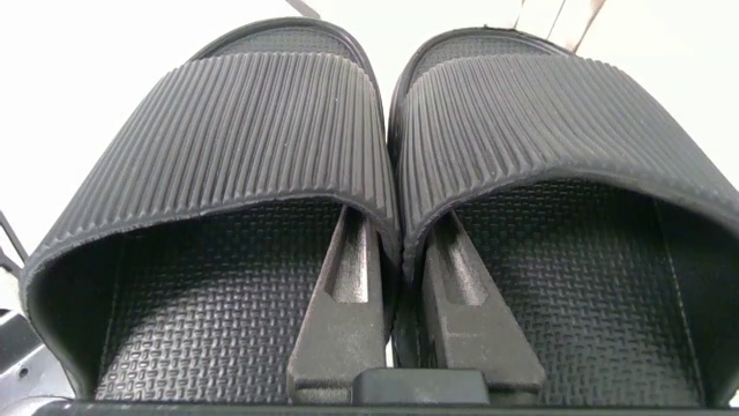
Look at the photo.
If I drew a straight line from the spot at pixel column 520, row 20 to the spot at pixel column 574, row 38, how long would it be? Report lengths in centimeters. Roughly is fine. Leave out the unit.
6

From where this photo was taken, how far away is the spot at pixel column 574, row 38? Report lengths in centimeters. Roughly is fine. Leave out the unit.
38

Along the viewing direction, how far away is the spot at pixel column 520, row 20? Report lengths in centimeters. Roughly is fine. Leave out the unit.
40

